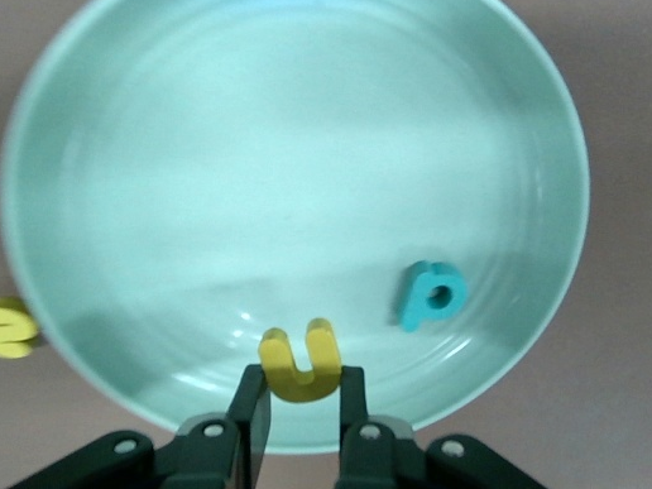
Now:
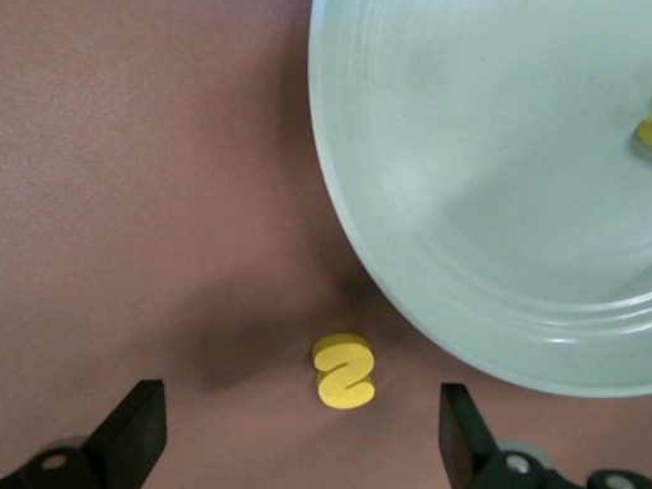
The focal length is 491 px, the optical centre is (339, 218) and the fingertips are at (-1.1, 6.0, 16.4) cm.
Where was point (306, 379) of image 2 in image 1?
out of view
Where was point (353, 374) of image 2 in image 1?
[11, 335]
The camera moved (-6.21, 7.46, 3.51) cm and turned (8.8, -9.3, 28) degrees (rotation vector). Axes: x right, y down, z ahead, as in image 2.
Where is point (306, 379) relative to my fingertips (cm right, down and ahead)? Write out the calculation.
Match in image 1: out of view, so can't triangulate
Depth by eye: about 17.1 cm
Right of the camera = (x - centre x) * depth / focal length = (306 - 339) * 17.1 / 491 = -1.1 cm
Down from the camera = (y - centre y) * depth / focal length = (379 - 218) * 17.1 / 491 = 5.6 cm
Offset = (right, down, depth) - fingertips = (-1.1, 5.6, 17.1) - (-1.1, 6.0, 16.4) = (0.0, -0.4, 0.7) cm
Between the fingers? maybe
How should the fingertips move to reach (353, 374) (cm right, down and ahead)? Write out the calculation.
Match in image 1: (11, 335)
Lens distortion: small
With the camera's turn undone = (11, 335) rotated by (-8.8, 9.3, -28) degrees = (202, 526)
Parallax in y = 526 - 374 = 152 px
Pixels from centre = 526 - 218 = 308 px
Depth = (focal length * move down - pixels from centre * move ahead) / parallax = (491 * 7.46 - 308 * 3.51) / 152 = (3662.86 - 1081.08) / 152 = 2581.78 / 152 = 17.0 cm
Right of the camera = (x - centre x) * depth / focal length = (353 - 339) * 17.0 / 491 = 0.5 cm
Down from the camera = (y - centre y) * depth / focal length = (374 - 218) * 17.0 / 491 = 5.4 cm
Offset = (right, down, depth) - fingertips = (0.5, 5.4, 17.0) - (-1.1, 6.0, 16.4) = (1.6, -0.6, 0.6) cm
Between the fingers? maybe
